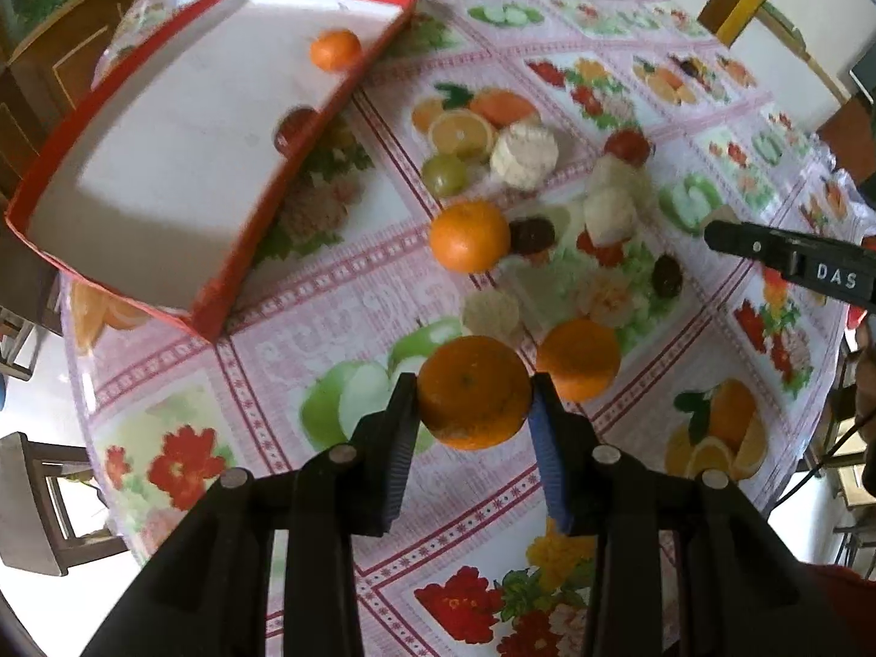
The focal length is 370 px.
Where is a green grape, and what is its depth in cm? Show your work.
Location: (442, 174)
Edge pixels: (425, 185), (465, 165)
Size in pixels = √((465 - 425)² + (185 - 165)²) = 45 px
True size ≈ 2.2 cm
Depth = focal length × true size / size in pixels = 370 × 2.2 / 45 = 18.1 cm
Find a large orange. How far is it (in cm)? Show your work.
Location: (469, 234)
Edge pixels: (430, 245), (508, 229)
Size in pixels = √((508 - 430)² + (245 - 229)²) = 80 px
True size ≈ 3.4 cm
Depth = focal length × true size / size in pixels = 370 × 3.4 / 80 = 15.7 cm
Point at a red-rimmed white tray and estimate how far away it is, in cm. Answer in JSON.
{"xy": [200, 188], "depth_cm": 15.1}
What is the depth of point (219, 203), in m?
0.151
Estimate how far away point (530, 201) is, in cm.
20.2
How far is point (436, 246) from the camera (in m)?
0.158
